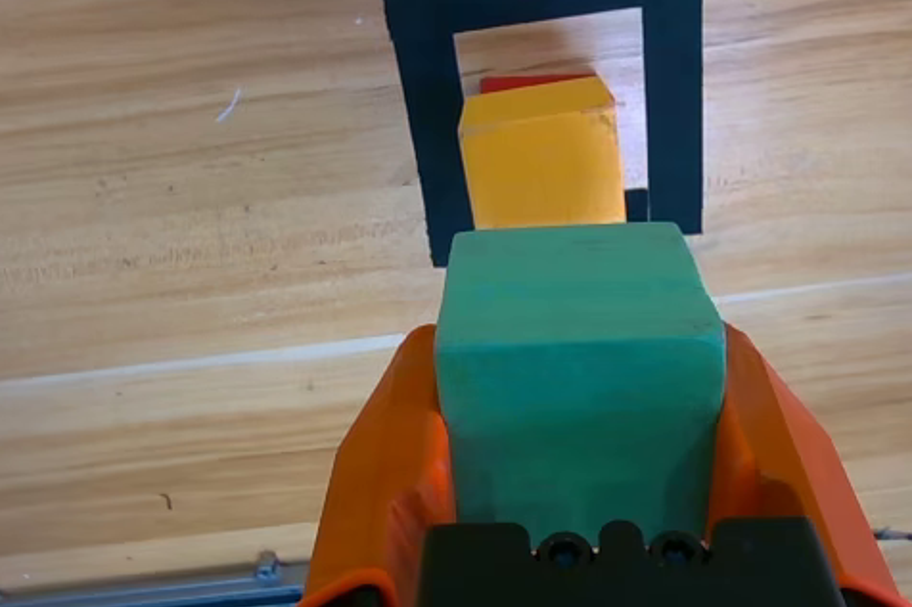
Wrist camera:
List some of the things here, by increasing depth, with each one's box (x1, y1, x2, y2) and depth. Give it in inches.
- yellow block: [460, 77, 625, 230], 7.4 in
- red block: [479, 73, 594, 94], 10.0 in

